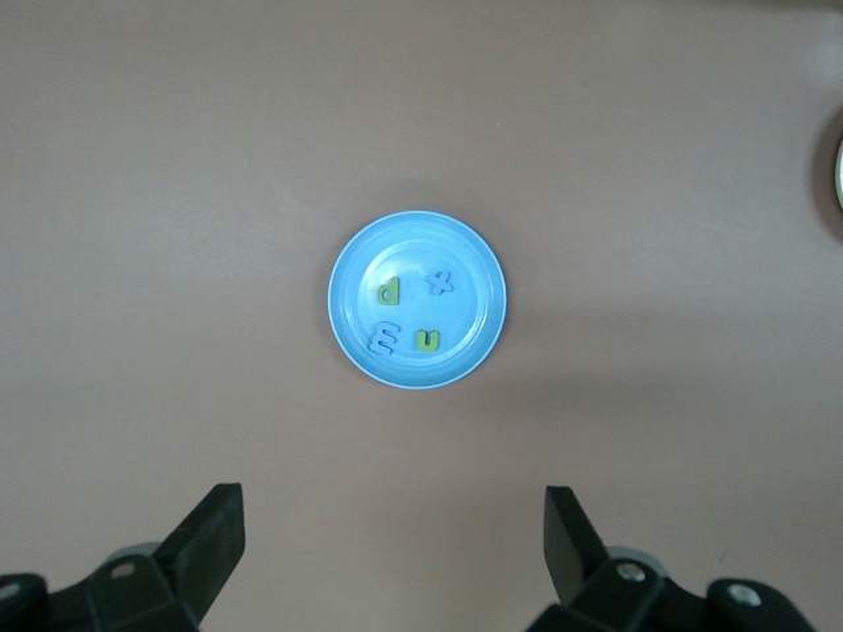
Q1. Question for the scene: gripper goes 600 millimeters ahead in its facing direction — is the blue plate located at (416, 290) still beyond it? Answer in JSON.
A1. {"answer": false}

